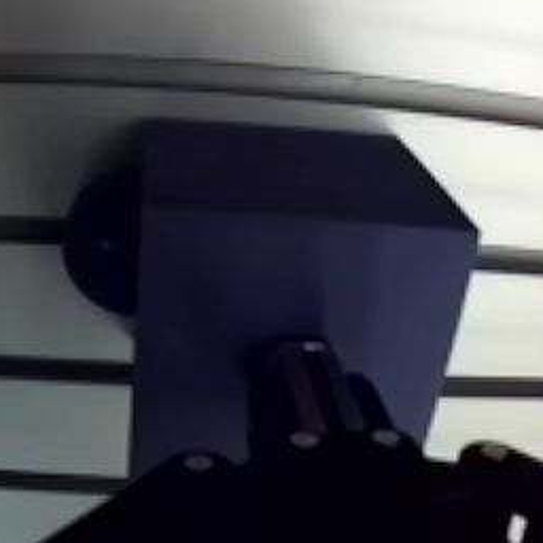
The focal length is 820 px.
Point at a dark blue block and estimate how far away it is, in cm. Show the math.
Location: (304, 232)
Edge pixels: (139, 297), (462, 300)
Apparent span = sqrt((462 - 139)^2 + (300 - 297)^2) = 323 px
Real span: about 7.3 cm
Distance = focal length * real span / apparent span = 820 * 7.3 / 323 = 18.5 cm
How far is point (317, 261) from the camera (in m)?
0.173
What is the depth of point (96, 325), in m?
0.260
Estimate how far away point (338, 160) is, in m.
0.204
